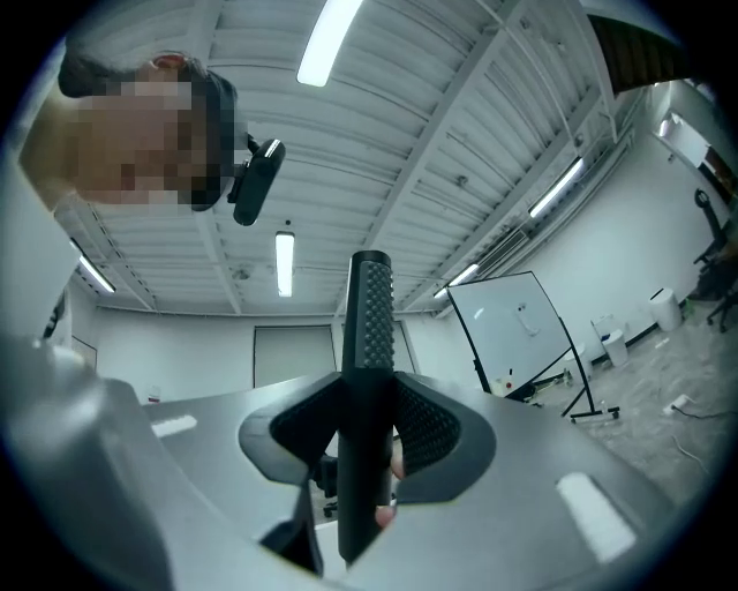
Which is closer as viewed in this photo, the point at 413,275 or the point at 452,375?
the point at 413,275

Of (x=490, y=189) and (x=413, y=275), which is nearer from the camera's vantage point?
(x=490, y=189)

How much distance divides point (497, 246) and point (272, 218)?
11.574 ft

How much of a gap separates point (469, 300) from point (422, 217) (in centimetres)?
137.6

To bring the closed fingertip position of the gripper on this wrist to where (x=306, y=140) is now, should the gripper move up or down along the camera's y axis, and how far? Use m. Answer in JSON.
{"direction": "up", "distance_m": 1.288}

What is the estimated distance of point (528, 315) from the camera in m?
1.180

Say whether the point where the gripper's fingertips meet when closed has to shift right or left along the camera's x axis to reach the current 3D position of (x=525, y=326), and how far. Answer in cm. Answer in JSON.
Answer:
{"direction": "right", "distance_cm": 124.8}

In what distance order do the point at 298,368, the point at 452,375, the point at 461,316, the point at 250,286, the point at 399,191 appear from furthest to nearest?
the point at 452,375
the point at 298,368
the point at 250,286
the point at 399,191
the point at 461,316

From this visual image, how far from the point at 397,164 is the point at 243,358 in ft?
12.366

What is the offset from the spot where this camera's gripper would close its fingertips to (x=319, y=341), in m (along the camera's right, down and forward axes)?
(-1.026, 1.005, 3.356)

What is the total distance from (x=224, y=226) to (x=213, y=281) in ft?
3.751

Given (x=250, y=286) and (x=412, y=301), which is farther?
(x=412, y=301)

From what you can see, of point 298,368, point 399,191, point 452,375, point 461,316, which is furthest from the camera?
point 452,375

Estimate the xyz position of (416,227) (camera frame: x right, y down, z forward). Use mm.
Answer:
(635, -840, 2277)

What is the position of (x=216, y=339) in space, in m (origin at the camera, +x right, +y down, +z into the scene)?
(-2.916, 0.953, 2.630)

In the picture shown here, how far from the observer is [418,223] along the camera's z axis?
86.99 inches

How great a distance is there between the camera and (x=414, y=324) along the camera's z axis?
14.508 feet

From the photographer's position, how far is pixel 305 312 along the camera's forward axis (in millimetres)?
3349

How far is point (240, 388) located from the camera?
7.880 ft

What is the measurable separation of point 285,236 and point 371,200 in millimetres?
980

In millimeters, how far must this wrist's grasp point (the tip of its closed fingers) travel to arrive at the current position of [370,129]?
1767

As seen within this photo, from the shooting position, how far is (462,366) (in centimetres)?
407.7

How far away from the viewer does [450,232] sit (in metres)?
2.468

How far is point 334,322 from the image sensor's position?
370.7cm

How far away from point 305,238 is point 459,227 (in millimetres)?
2206

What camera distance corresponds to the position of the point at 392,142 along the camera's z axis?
1.303 m

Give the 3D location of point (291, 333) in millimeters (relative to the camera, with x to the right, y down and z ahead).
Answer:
(-1600, 878, 3329)
